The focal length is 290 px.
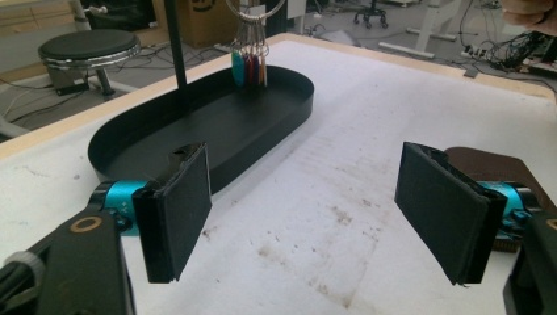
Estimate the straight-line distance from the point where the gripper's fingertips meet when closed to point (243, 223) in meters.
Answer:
0.141

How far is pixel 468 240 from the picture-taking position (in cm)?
7.0

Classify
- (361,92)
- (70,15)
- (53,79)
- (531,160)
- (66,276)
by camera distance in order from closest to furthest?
(66,276)
(531,160)
(361,92)
(70,15)
(53,79)

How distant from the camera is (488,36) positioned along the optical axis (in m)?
2.685

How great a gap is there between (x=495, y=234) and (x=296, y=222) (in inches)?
7.22

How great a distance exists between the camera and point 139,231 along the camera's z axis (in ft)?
0.229

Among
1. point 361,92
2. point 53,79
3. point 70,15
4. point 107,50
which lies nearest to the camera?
point 361,92

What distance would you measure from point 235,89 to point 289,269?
0.303 m

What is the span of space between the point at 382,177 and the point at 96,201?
0.863 feet

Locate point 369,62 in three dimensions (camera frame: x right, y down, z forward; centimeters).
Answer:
(17.6, -18.5, 55.0)

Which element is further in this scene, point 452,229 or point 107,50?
point 107,50

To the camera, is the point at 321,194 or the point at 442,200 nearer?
the point at 442,200

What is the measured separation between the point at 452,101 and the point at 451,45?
283.2 centimetres

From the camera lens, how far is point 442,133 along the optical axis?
0.358 m

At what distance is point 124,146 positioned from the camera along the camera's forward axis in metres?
0.320

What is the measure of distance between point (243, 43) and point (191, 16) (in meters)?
2.309

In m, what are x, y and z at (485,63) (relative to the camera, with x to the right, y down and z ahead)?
(1.758, -0.801, 2.405)

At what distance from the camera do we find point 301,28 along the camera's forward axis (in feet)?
8.748

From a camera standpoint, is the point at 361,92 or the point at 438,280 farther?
the point at 361,92

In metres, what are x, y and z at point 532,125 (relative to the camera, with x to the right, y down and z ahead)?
(0.342, -0.044, 0.381)

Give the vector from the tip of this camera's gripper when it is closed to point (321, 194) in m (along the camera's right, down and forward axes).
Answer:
(0.030, 0.028, 0.155)

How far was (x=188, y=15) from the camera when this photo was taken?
2357 millimetres

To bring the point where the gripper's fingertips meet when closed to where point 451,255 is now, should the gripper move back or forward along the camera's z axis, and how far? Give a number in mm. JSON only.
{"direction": "back", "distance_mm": 37}

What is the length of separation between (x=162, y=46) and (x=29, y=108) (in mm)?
1171

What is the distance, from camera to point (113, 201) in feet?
0.255

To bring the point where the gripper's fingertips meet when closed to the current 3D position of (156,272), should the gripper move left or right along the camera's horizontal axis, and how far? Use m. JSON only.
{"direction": "left", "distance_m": 0.040}

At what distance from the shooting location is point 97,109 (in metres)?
0.407
